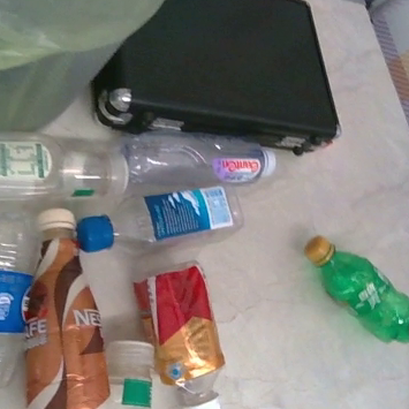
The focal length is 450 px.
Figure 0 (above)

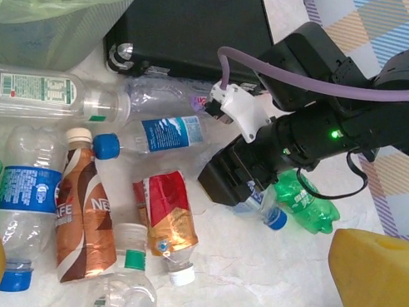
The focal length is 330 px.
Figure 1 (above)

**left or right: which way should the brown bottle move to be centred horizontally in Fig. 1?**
right

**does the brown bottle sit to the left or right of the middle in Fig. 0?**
left

